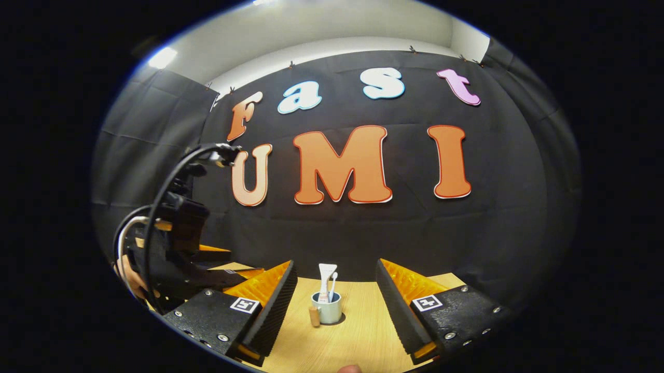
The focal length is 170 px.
sensor-to-point at (410, 134) distance	50.4 cm
depth reading for the point at (365, 224)	55.8 cm
the point at (279, 242) or the point at (443, 271) nearer camera	the point at (443, 271)
measured depth of the point at (266, 230)	68.4 cm
which farther the point at (272, 112) vs the point at (348, 95)	the point at (272, 112)
